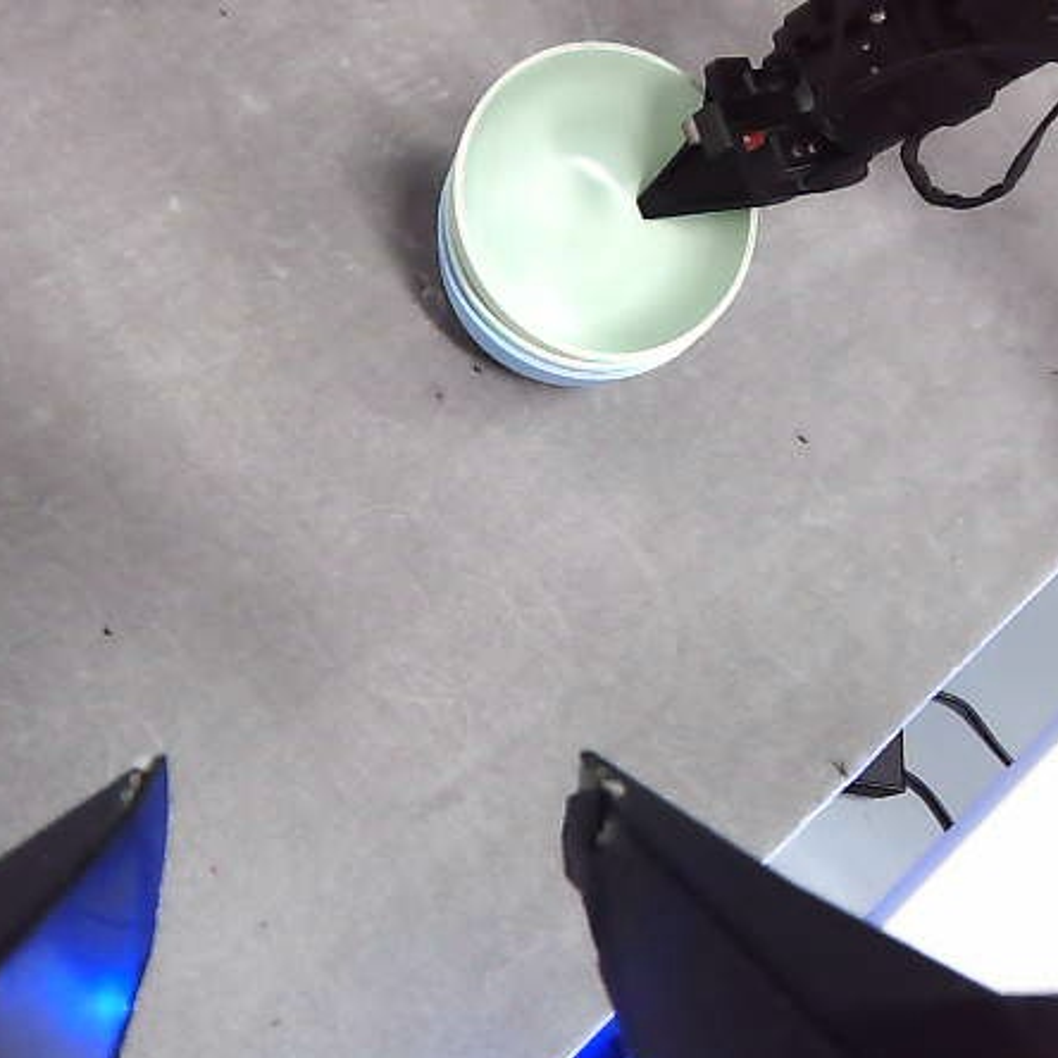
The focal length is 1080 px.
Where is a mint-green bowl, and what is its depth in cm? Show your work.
Pixel: (599, 284)
Edges: (528, 61), (662, 364)
Size in the image = √((662 - 528)² + (364 - 61)²) = 331 px
Physical size ≈ 14.7 cm
Depth = focal length · physical size / size in the image = 1080 · 14.7 / 331 = 48.0 cm
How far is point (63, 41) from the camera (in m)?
0.559
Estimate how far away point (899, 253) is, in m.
0.586
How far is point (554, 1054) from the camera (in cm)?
43.3
